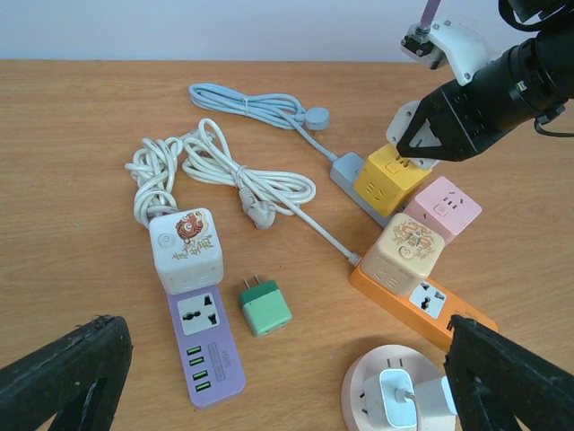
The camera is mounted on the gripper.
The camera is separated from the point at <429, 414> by 30 cm.
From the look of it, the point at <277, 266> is 40 cm from the camera.
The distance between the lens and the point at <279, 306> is 35 cm.
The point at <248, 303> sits 35 cm from the camera.
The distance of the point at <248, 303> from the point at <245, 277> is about 5 cm.
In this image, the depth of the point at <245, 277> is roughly 39 cm.
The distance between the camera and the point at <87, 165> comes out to 44 cm.
